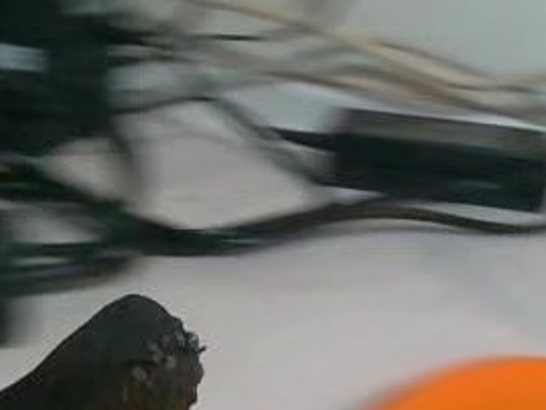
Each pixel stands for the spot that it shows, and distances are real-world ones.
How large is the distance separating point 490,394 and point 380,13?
303 millimetres

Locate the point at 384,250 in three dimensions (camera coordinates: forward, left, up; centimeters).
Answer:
(39.1, -5.4, -2.3)

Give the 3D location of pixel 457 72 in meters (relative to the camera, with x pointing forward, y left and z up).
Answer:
(0.481, -0.108, 0.077)

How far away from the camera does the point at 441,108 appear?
0.484 m

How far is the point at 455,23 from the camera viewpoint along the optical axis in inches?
19.01

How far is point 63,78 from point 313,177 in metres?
0.144

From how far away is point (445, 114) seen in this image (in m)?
0.483

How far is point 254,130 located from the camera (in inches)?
19.80

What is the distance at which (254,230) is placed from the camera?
37.9cm

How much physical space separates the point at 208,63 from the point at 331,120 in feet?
0.334

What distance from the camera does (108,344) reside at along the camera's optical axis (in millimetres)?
89

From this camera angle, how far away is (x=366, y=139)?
1.470ft

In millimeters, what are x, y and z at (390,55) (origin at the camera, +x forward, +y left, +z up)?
(490, -70, 86)

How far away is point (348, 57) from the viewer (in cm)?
50.3

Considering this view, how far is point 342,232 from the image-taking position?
0.404 metres
